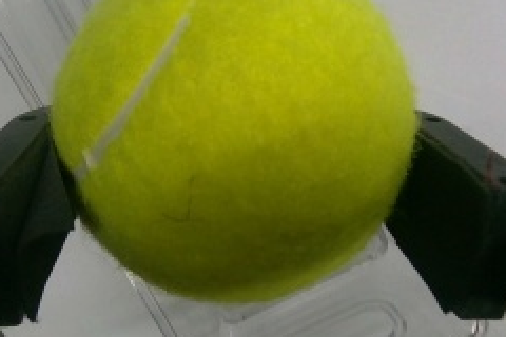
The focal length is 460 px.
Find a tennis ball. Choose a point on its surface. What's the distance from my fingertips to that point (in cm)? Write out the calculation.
Where the fingertips would meet: pixel (224, 144), depth: about 10.8 cm
Tennis ball: pixel (232, 104), depth: about 6.4 cm
Ahead = object depth - fingertip depth = 6.4 - 10.8 = -4.4 cm
Right of the fingertips: about -0.1 cm
Down from the fingertips: about -0.4 cm
Distance = sqrt(ahead^2 + right^2 + down^2) = sqrt((-4.4)^2 + (-0.1)^2 + (-0.4)^2) = 4.4 cm
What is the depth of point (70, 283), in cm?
22.6
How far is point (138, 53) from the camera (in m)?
0.07
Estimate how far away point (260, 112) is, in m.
0.06
